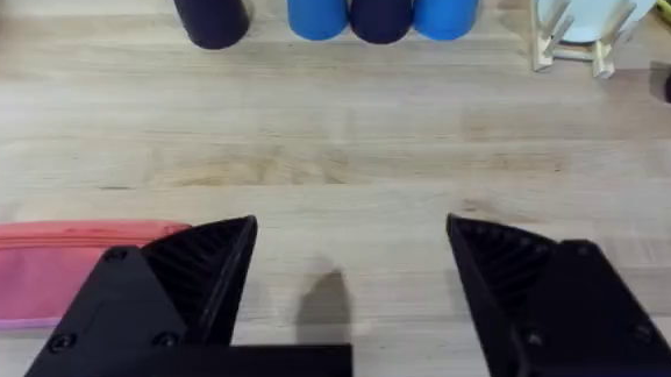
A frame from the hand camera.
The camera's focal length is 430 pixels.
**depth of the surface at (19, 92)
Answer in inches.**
I'd estimate 19.2 inches.

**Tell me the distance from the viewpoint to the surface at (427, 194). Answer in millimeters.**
Roughly 432 millimeters.

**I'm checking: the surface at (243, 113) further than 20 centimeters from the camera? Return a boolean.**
True

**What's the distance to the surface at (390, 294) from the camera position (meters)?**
Approximately 0.397 meters.

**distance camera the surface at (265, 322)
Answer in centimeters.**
The depth is 39.2 centimeters.

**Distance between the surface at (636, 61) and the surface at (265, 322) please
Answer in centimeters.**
About 50.3 centimeters apart.

